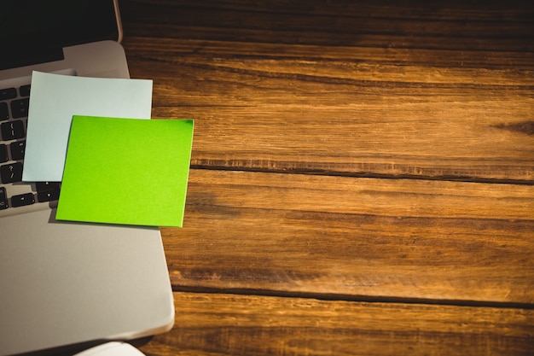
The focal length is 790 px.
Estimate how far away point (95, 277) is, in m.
0.455
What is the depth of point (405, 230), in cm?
48.2
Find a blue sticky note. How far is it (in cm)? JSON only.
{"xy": [68, 104], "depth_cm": 49.0}
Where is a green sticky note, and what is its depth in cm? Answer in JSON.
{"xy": [126, 172], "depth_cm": 47.5}
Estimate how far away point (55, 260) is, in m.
0.458
